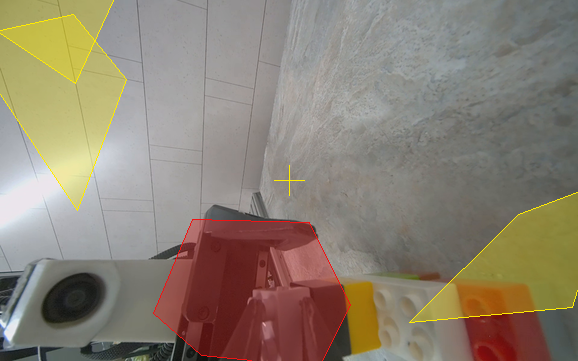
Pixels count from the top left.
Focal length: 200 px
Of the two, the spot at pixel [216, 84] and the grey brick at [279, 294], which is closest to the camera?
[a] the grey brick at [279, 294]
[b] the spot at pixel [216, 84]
[a]
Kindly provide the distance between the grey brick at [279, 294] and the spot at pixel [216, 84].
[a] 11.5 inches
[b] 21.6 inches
[b]
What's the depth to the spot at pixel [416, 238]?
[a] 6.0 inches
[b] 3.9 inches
[a]
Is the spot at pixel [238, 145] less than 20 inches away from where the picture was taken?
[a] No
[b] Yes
[a]
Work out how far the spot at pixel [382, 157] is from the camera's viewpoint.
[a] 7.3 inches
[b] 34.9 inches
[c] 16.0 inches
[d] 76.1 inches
[a]
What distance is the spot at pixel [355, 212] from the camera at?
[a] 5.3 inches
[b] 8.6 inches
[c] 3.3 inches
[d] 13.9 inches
[b]
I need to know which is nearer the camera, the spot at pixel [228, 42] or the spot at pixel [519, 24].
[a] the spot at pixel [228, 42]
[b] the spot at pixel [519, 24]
[b]
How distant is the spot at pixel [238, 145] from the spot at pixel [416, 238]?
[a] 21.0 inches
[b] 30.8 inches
[a]
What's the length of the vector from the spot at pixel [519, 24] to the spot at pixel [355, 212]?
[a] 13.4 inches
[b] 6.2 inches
[b]
